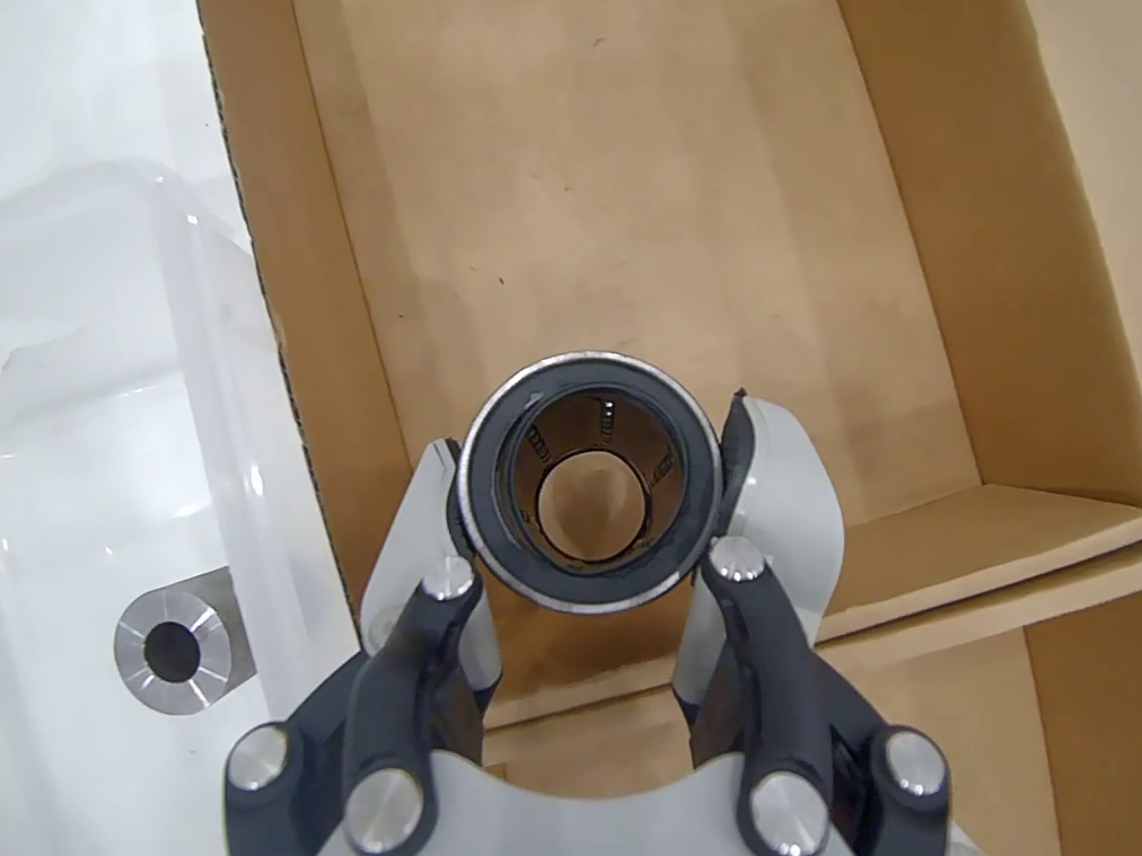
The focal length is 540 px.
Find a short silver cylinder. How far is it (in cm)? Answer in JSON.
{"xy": [181, 642], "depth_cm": 15.3}
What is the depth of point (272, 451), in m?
0.12
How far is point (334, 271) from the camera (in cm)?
17.7
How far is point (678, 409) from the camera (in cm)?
11.0
